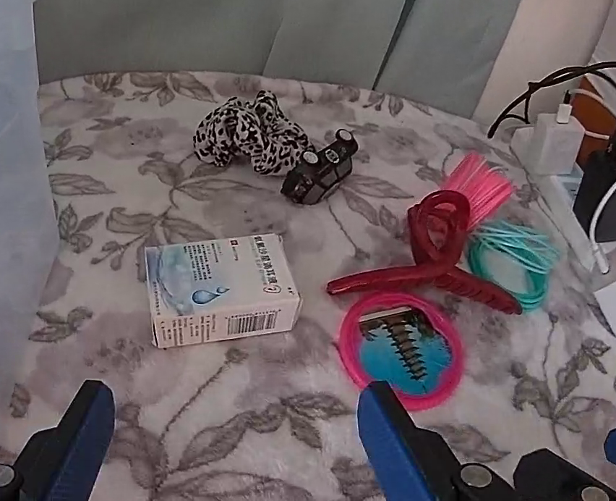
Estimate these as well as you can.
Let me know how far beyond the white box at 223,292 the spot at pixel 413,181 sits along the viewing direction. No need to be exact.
About 14 centimeters.
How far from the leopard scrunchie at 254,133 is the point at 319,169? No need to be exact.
About 5 centimeters.
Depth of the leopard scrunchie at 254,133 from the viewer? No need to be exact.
About 27 centimeters.
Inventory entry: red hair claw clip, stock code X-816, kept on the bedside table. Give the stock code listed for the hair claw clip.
X-816
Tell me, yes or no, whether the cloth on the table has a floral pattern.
Yes, it does.
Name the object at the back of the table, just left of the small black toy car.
It is a black-and-white animal-print scrunchie.
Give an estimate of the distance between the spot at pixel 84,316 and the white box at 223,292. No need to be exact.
About 8 centimeters.
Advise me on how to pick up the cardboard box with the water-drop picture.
Grip it gently by two opposite sides so the thin cardboard isn't crushed.
